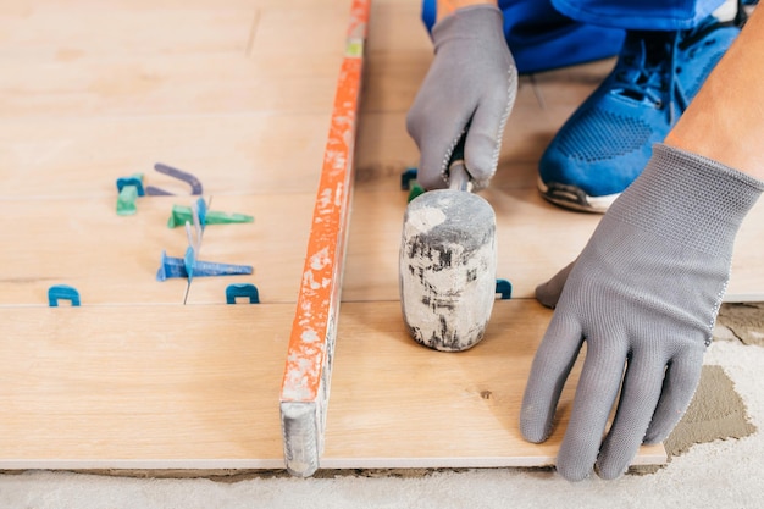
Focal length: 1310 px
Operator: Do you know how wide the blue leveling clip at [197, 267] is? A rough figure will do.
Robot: Around 2 centimetres, I'd say.
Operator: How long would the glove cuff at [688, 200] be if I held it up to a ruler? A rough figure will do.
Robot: It comes to about 9 centimetres.
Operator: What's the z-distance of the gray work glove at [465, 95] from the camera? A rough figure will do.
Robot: That's 106 centimetres.
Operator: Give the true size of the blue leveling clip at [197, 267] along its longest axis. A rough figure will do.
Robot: Estimated 7 centimetres.
